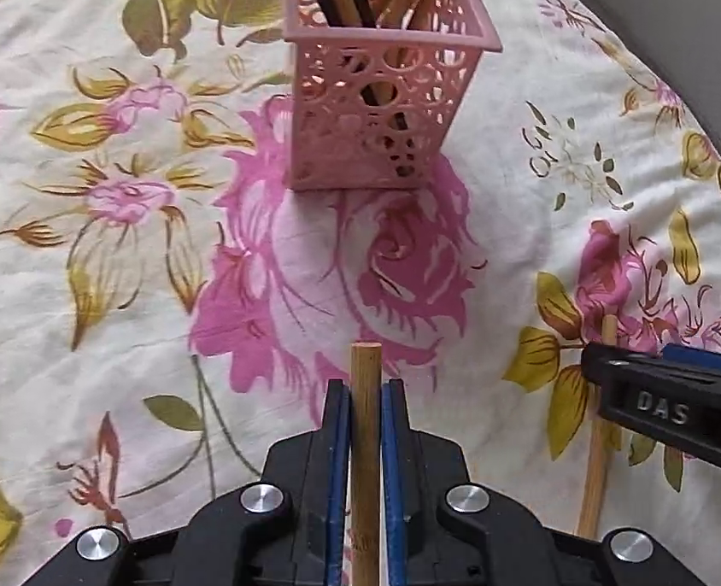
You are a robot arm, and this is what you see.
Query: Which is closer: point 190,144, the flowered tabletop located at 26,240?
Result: The nearer one is the flowered tabletop located at 26,240.
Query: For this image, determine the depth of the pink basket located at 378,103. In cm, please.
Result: Close to 20.0 cm.
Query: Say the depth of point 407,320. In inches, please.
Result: Depth: 9.2 in.
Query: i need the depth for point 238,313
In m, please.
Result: Depth: 0.224 m.
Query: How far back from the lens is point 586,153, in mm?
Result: It's about 287 mm away.
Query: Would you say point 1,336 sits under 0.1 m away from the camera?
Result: nope
